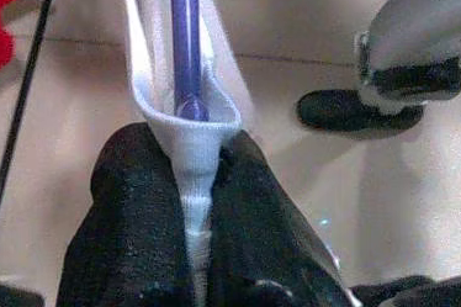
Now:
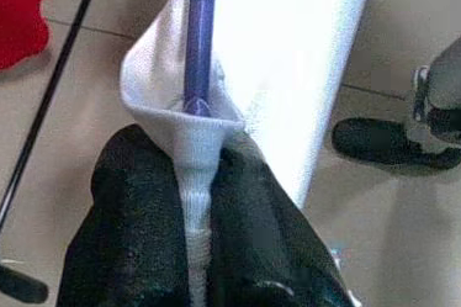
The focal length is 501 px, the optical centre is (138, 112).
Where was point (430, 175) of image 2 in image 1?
[394, 136]
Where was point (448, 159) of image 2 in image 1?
[407, 118]
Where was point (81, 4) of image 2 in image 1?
[40, 18]
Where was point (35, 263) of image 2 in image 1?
[28, 276]
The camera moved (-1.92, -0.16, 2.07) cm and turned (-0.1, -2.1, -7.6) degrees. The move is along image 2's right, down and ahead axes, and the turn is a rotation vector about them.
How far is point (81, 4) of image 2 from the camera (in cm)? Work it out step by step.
In image 1: (40, 18)
Lens distortion: small
With the camera's turn undone = (40, 18) rotated by (0.1, 2.1, 7.6) degrees = (72, 7)
Disparity in x = 72 - 81 = -9 px, too small to triangulate
Depth ~ 97.6 cm
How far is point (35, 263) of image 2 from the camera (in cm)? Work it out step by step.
In image 1: (28, 276)
Lens distortion: small
With the camera's turn undone = (28, 276) rotated by (0.1, 2.1, 7.6) degrees = (27, 259)
Disparity in x = 27 - 35 = -8 px, too small to triangulate
Depth ~ 85.9 cm
